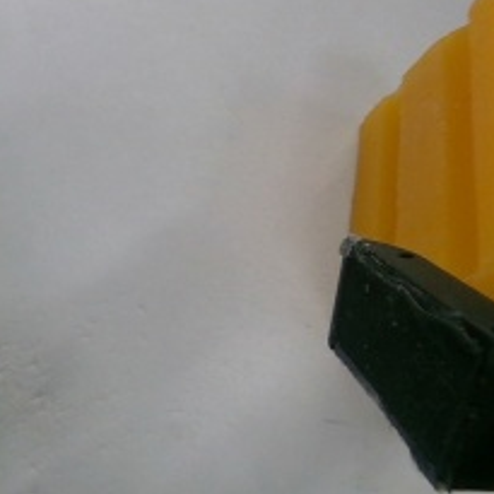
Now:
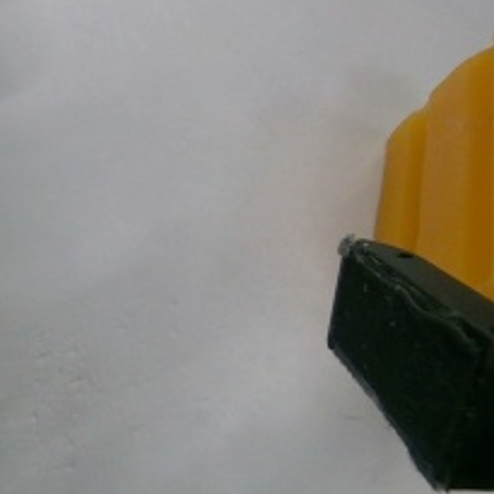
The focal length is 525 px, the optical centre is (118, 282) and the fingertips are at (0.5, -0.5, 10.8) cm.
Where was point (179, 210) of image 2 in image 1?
[146, 207]
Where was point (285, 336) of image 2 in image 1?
[261, 337]
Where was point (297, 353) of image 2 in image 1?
[274, 355]
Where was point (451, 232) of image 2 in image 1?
[433, 222]
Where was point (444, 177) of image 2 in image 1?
[422, 164]
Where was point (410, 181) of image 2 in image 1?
[386, 169]
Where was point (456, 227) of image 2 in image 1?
[438, 217]
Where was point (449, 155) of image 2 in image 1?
[426, 140]
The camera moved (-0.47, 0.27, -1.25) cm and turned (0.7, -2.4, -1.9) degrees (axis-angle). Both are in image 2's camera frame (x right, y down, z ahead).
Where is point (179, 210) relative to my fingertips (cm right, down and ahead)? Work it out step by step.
In image 1: (146, 207)
Lens distortion: small
Corrected for the turn = (146, 207) rotated by (-0.7, 2.4, 1.9) degrees = (170, 215)
Parallax in x = 170 - 179 = -9 px, too small to triangulate
Depth: about 19.0 cm
Right of the camera = (x - centre x) * depth / focal length = (179 - 118) * 19.0 / 525 = 2.2 cm
Down from the camera = (y - centre y) * depth / focal length = (210 - 282) * 19.0 / 525 = -2.6 cm
Offset = (right, down, depth) - fingertips = (2.2, -2.6, 19.0) - (0.5, -0.5, 10.8) = (1.7, -2.1, 8.2) cm
Is that point where the fingertips would close? no
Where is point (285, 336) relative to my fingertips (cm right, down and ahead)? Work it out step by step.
In image 1: (261, 337)
Lens distortion: small
Corrected for the turn = (261, 337) rotated by (-0.7, 2.4, 1.9) degrees = (283, 349)
Parallax in y = 349 - 336 = 13 px
Pixels from centre = 349 - 282 = 67 px
Depth = (focal length * move down - pixels from centre * move ahead) / parallax = (525 * 0.27 - 67 * (-1.25)) / 13 = (141.75 - (-83.75)) / 13 = 225.5 / 13 = 17.3 cm
Right of the camera = (x - centre x) * depth / focal length = (285 - 118) * 17.3 / 525 = 5.5 cm
Down from the camera = (y - centre y) * depth / focal length = (336 - 282) * 17.3 / 525 = 1.8 cm
Offset = (right, down, depth) - fingertips = (5.5, 1.8, 17.3) - (0.5, -0.5, 10.8) = (5.0, 2.3, 6.5) cm
Is that point where the fingertips would close? no
